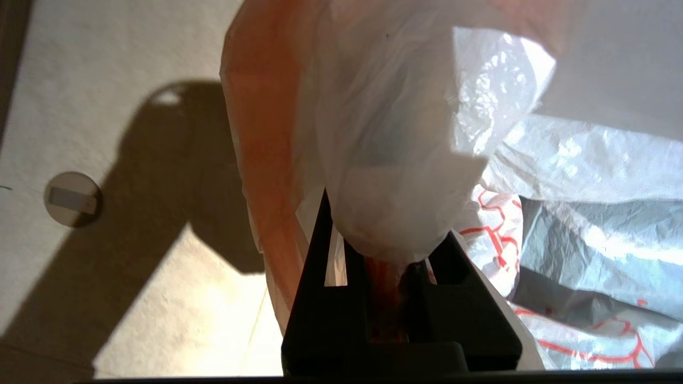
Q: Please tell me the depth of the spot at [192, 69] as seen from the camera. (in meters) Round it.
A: 0.35 m
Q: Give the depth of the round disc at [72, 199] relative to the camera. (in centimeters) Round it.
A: 38 cm
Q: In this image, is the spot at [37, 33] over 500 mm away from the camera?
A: no
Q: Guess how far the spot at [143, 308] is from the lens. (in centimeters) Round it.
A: 39 cm
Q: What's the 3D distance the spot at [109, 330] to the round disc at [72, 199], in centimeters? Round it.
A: 15 cm
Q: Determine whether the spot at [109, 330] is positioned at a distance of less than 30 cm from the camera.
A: no
